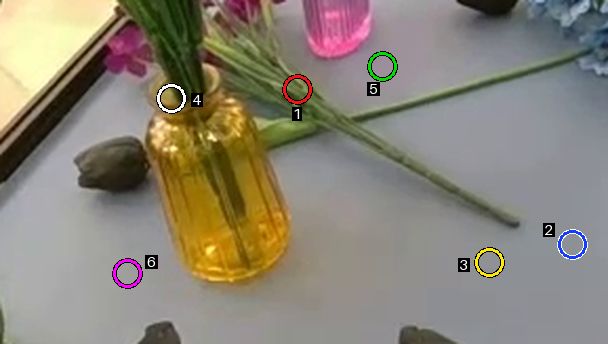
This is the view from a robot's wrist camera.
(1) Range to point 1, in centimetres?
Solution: 45.3 centimetres
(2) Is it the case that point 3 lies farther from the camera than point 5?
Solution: no
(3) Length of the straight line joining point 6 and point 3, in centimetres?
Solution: 19.7 centimetres
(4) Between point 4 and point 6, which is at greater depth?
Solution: point 6
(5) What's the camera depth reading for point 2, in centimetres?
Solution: 35.1 centimetres
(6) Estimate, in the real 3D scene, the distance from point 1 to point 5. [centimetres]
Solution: 6.9 centimetres
